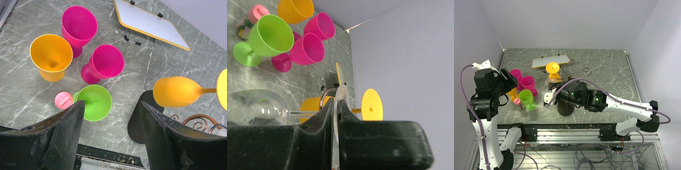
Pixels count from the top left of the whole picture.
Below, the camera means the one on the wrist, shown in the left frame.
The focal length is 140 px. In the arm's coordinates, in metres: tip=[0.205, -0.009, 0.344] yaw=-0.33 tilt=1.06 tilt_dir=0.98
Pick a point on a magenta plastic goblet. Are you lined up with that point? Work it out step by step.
Magenta plastic goblet: at (79, 24)
Where the gripper would land, going straight down: (72, 103)
Gap right in the picture ≈ -0.004 m
Gap up in the picture ≈ 0.211 m
Picture right, in the arm's axes = (cos(yaw), sin(yaw)) = (cos(-0.33), sin(-0.33)) = (0.946, -0.324)
Picture up, in the arm's axes = (-sin(yaw), cos(yaw)) = (0.324, 0.946)
Move = gap right × picture right + gap up × picture up = -0.004 × (0.946, -0.324) + 0.211 × (0.324, 0.946) = (0.065, 0.201) m
Goal = tip + move = (0.205, -0.009) + (0.065, 0.201) = (0.270, 0.192) m
Distance to move = √(0.065² + 0.201²) = 0.211 m
Lined up (within 0.02 m)? 0.211 ≥ 0.02, so no
